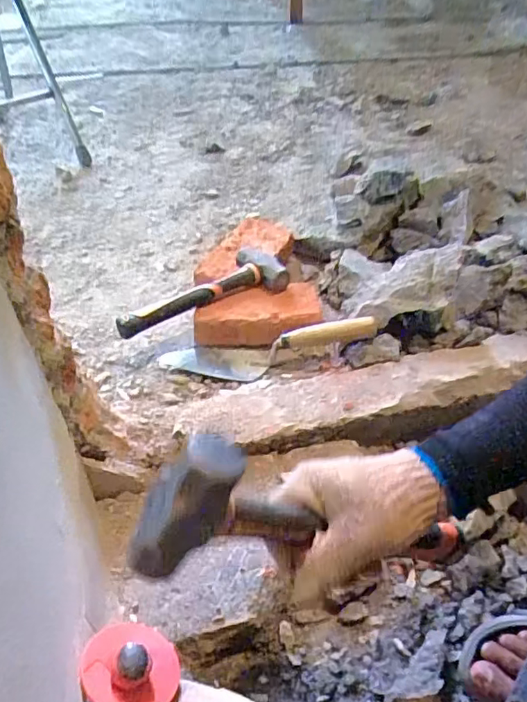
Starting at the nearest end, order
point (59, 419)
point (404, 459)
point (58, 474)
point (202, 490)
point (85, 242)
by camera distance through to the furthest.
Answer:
point (202, 490), point (404, 459), point (58, 474), point (59, 419), point (85, 242)

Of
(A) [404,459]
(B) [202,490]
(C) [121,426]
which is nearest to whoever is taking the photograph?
(B) [202,490]

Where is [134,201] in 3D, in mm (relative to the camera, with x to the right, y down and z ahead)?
(-294, -336, 1271)

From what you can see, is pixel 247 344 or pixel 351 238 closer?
pixel 247 344

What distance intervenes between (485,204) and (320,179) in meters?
0.42

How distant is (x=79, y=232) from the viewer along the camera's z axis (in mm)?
1155

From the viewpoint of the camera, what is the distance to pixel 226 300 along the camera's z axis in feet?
2.89

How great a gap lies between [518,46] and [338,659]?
83.50 inches

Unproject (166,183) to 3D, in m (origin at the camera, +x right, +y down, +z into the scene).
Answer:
(-0.232, -0.392, 1.330)

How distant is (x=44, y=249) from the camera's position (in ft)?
3.57

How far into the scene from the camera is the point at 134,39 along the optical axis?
2204mm

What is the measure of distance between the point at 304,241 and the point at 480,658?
752mm

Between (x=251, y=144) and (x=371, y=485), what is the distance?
1.30 m

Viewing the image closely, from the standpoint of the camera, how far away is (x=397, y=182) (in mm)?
1016

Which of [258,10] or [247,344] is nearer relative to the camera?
[247,344]

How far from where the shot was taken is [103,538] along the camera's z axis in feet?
2.01

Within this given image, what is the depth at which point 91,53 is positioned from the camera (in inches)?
78.91

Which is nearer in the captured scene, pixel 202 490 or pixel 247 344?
pixel 202 490

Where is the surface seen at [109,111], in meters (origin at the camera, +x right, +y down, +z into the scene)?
(-0.455, -0.699, 1.678)

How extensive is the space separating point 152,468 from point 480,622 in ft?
1.38

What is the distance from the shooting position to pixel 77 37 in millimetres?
2132

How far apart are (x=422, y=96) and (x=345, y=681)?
1.63 metres

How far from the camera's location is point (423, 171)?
1332 millimetres
